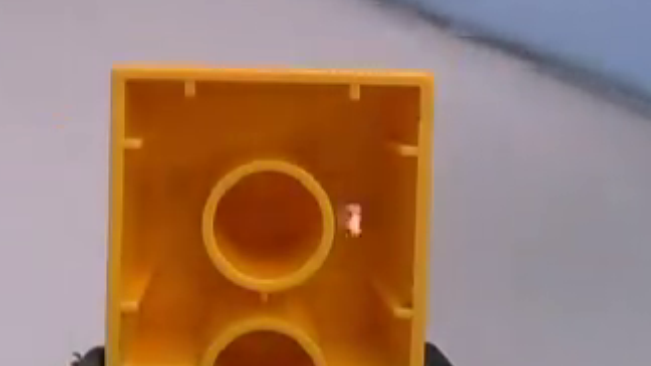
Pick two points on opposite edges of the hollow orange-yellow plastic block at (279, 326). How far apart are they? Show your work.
Actual size ≈ 3.0 cm
Opposite edges: (108, 323), (425, 330)
Size in the image = √((425 − 108)² + (330 − 323)²) = 317 px
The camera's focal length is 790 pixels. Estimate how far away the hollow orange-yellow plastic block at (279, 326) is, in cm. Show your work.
Distance from the camera = focal length × actual size / size in the image = 790 × 3.0 / 317 = 7.5 cm
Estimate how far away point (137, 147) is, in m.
0.078
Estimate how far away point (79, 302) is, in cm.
39.3
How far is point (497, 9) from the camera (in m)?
0.638
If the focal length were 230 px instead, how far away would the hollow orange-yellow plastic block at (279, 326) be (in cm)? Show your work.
Distance from the camera = focal length × actual size / size in the image = 230 × 3.0 / 317 = 2.2 cm
